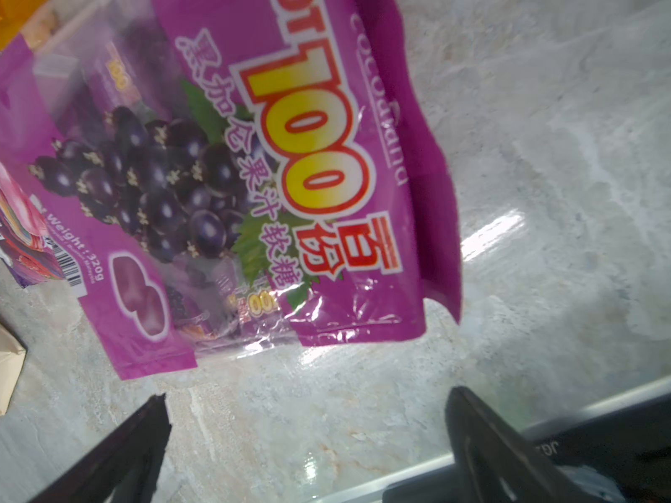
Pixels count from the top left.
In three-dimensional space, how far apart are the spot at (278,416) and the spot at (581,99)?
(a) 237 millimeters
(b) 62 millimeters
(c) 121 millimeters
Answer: a
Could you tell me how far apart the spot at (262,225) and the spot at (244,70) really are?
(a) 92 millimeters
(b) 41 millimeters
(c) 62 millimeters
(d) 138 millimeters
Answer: b
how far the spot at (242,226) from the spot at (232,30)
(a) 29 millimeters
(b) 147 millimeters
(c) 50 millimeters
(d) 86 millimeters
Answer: c
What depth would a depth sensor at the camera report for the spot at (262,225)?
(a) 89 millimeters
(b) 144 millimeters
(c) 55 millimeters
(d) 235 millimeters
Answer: a
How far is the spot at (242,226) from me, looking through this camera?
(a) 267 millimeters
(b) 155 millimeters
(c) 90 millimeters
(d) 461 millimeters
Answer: c
